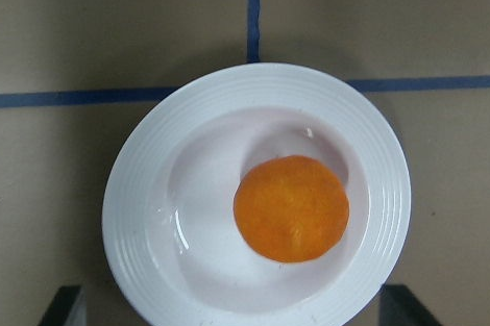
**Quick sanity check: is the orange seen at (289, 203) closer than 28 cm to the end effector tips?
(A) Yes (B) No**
A

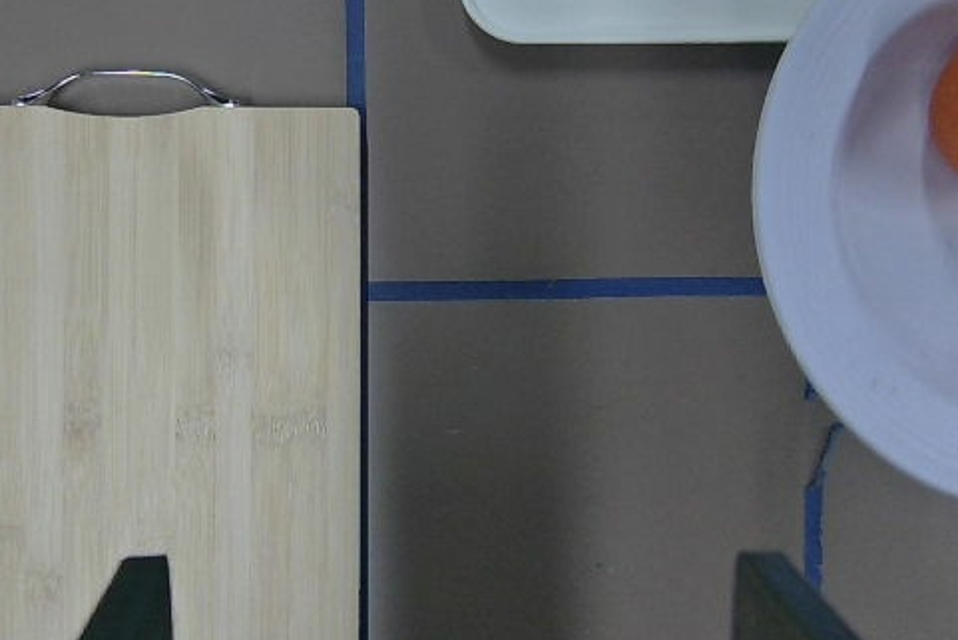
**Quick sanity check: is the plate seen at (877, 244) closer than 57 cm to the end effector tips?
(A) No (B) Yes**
B

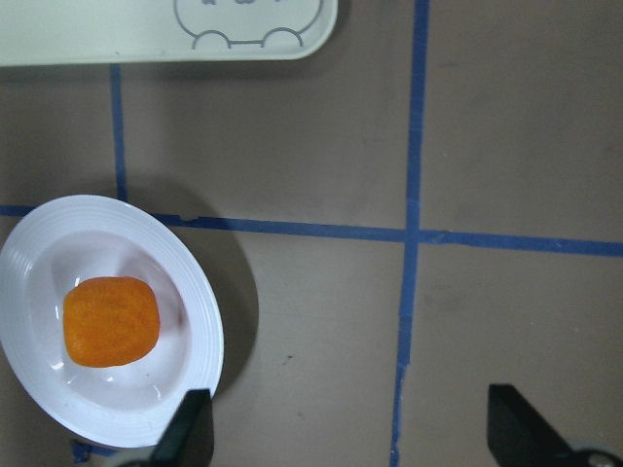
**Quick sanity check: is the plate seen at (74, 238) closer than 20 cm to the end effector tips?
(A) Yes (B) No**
B

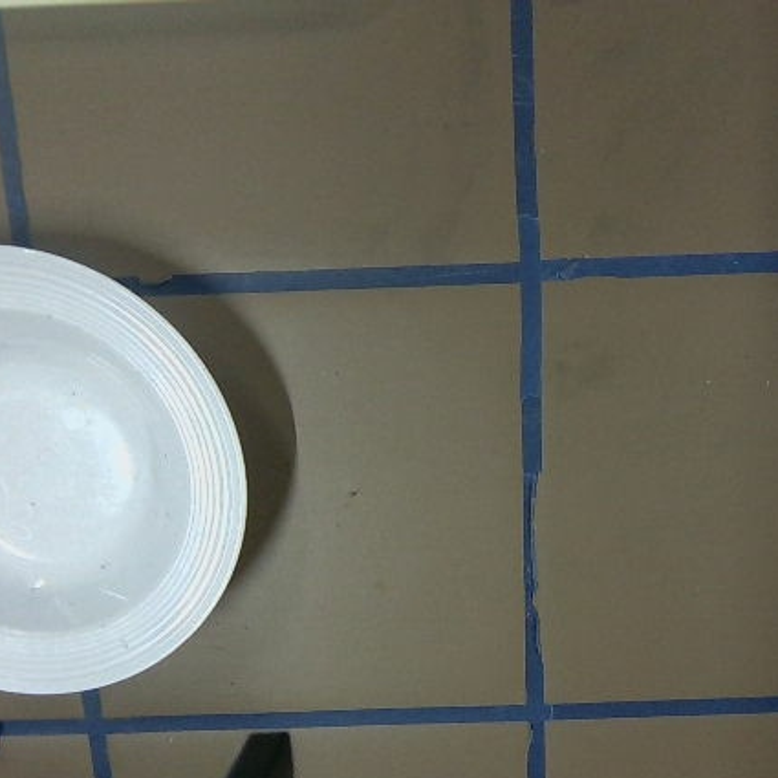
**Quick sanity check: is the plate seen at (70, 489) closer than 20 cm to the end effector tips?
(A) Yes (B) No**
B

